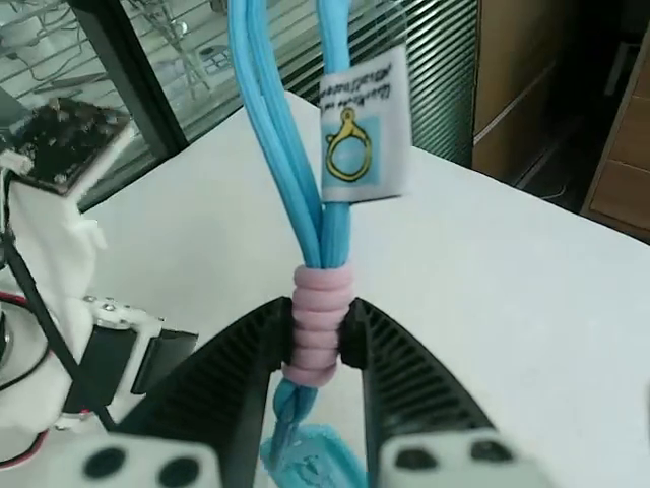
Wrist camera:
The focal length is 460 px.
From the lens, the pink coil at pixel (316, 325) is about 12.7 cm away.
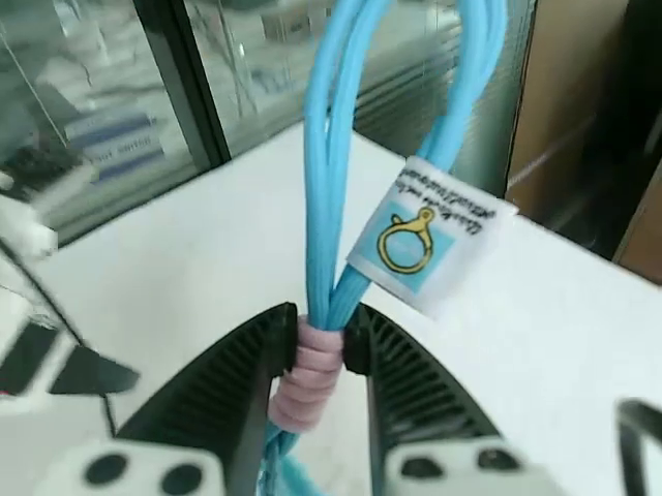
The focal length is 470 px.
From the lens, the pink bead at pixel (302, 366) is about 13.2 cm away.
